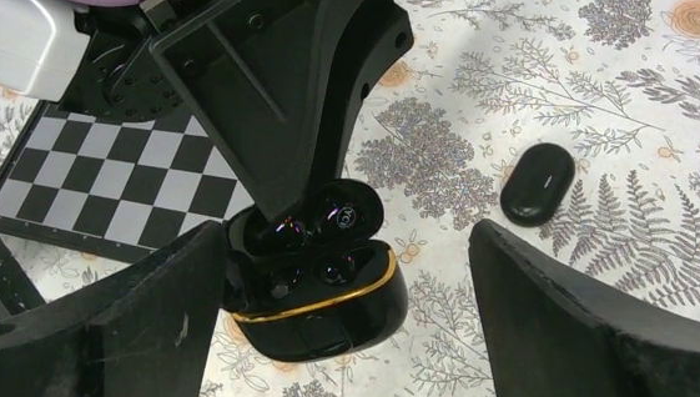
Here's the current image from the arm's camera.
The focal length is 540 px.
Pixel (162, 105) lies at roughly 31.2 centimetres from the camera.
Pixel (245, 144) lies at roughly 18.2 centimetres from the camera.
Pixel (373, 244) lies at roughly 16.5 centimetres from the camera.
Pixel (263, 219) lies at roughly 17.6 centimetres from the camera.
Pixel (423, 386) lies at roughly 36.9 centimetres from the camera.
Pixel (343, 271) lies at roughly 16.2 centimetres from the camera.
